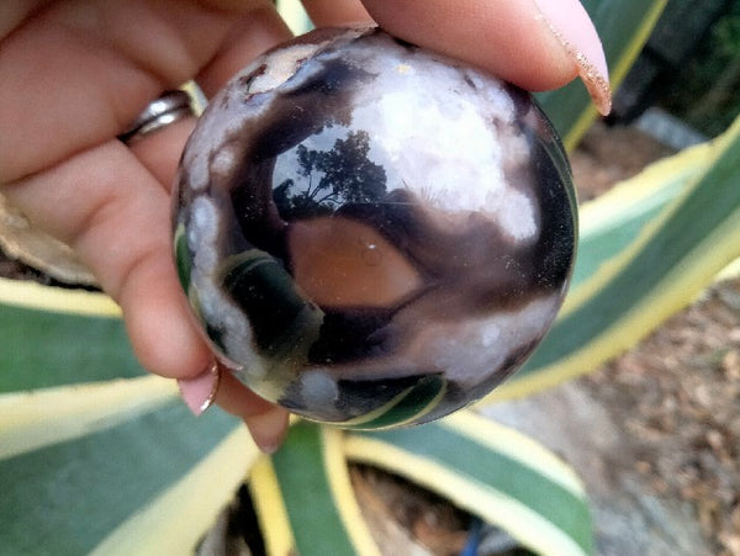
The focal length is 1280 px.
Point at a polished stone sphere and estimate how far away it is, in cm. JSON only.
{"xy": [374, 227], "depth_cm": 17.3}
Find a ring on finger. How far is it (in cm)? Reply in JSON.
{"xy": [159, 115], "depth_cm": 25.8}
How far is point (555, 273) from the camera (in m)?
0.186
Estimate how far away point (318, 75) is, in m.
0.181
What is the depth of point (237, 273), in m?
0.180
